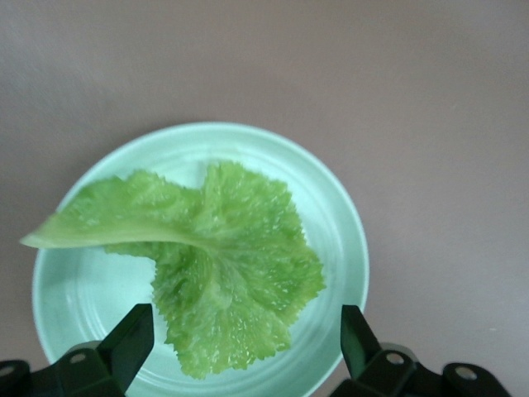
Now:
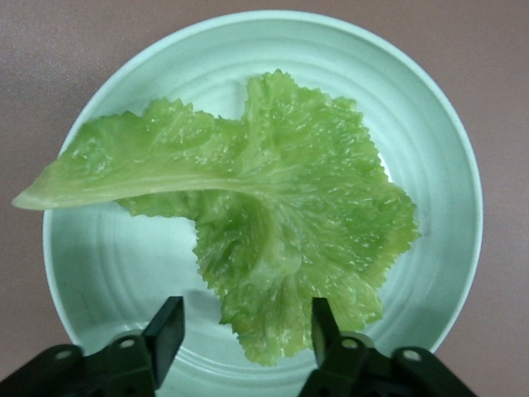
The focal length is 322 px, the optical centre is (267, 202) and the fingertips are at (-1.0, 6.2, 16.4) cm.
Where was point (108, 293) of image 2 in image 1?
[77, 312]
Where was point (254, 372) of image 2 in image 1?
[188, 386]
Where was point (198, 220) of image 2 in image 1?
[158, 261]
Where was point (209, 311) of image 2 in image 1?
[157, 332]
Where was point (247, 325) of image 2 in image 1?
[186, 346]
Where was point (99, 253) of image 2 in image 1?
[75, 280]
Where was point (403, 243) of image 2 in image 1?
[313, 292]
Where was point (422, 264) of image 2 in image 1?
[327, 308]
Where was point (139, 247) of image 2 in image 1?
[107, 277]
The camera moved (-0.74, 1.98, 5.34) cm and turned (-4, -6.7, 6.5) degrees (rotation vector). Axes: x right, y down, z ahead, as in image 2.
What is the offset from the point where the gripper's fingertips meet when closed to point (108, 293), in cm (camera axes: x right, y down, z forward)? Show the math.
Same point in image 1: (77, 312)
Lens distortion: small
Without the rotation = (77, 312) rotated by (4, 6.7, -6.5) degrees = (139, 299)
Disparity in x = 139 - 108 = 31 px
Pixels from centre = 139 - 267 = -128 px
Depth = (focal length · move right - pixels from centre · move ahead) / disparity = (322 · (-0.74) - (-128) · 5.34) / 31 = (-238.28 - (-683.52)) / 31 = 445.24 / 31 = 14.4 cm
Right of the camera = (x - centre x) · depth / focal length = (108 - 267) · 14.4 / 322 = -7.1 cm
Down from the camera = (y - centre y) · depth / focal length = (293 - 202) · 14.4 / 322 = 4.1 cm
From the fingertips = (right, down, depth) - fingertips = (-7.1, 4.1, 14.4) - (-1.0, 6.2, 16.4) = (-6.1, -2.1, -2.0) cm
Would closing now pinch that exact spot? no
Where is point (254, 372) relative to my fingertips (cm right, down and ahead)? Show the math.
Same point in image 1: (188, 386)
Lens distortion: small, but there's too little parallax to triangulate reliably
Depth by eye ≈ 17.0 cm
Right of the camera ≈ -0.6 cm
Down from the camera ≈ 9.1 cm
From the fingertips = (right, down, depth) - fingertips = (-0.6, 9.1, 17.0) - (-1.0, 6.2, 16.4) = (0.4, 2.9, 0.6) cm
Would closing now pinch that exact spot? no
